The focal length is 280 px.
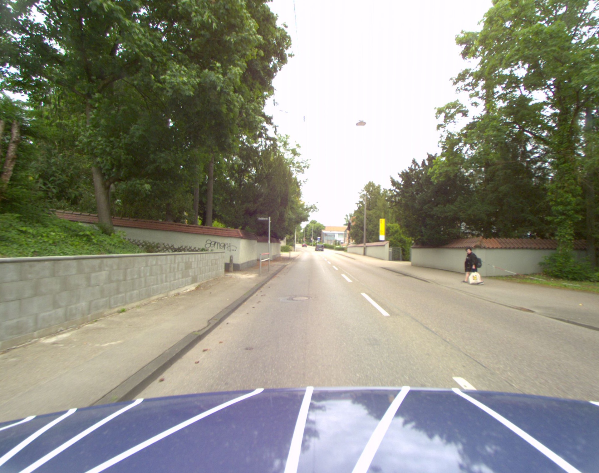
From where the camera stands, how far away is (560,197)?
12960mm

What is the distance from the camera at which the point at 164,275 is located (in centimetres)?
793

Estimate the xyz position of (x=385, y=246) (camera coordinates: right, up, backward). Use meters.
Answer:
(9.89, -1.15, -31.69)

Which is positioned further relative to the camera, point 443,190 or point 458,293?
point 443,190

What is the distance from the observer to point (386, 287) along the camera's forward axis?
1098 cm

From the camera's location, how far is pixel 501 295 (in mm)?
9423

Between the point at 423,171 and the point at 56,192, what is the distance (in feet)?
62.4

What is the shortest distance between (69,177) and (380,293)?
1131 centimetres

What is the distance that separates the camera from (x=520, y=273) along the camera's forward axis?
45.5 ft

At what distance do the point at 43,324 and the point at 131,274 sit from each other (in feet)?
7.10

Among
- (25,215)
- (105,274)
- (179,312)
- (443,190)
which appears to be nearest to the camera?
(105,274)

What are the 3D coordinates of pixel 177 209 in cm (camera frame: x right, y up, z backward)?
(-750, 164, -1808)

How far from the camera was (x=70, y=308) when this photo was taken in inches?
191

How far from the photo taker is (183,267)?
29.7 ft

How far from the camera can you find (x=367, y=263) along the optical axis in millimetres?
26496

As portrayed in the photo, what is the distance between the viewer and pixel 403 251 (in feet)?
111

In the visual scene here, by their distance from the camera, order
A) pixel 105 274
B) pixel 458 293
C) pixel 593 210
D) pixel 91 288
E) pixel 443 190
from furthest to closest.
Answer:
pixel 443 190 > pixel 593 210 > pixel 458 293 > pixel 105 274 > pixel 91 288

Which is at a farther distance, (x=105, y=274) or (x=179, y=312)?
(x=179, y=312)

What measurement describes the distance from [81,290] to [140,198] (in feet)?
18.9

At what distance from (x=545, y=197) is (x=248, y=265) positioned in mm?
17781

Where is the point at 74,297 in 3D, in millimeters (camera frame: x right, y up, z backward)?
(-3793, -1041, -4958)

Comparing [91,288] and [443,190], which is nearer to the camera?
[91,288]

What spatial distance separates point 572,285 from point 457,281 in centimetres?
440
